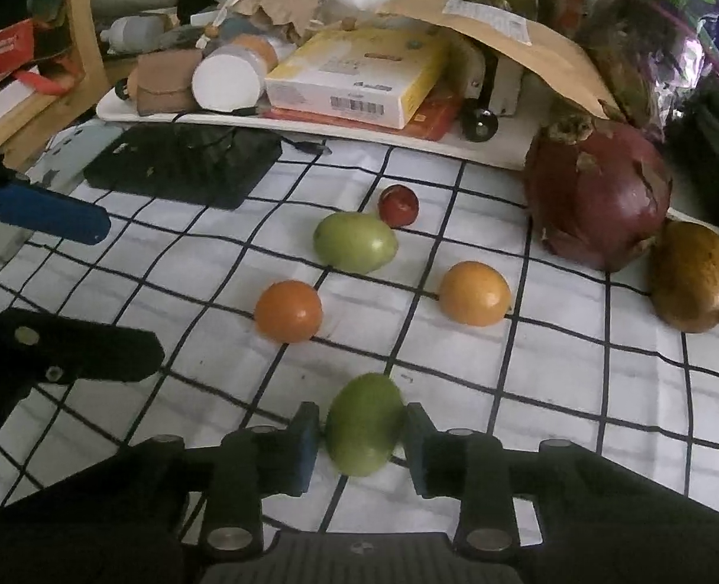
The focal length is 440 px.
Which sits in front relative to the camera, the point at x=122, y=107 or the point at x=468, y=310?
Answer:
The point at x=468, y=310.
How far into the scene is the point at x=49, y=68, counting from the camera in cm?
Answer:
~56.8 centimeters.
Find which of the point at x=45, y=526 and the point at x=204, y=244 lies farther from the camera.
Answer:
The point at x=204, y=244.
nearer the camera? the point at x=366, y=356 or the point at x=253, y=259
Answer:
The point at x=366, y=356.
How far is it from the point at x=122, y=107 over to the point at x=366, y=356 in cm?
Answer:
~33.4 centimeters.
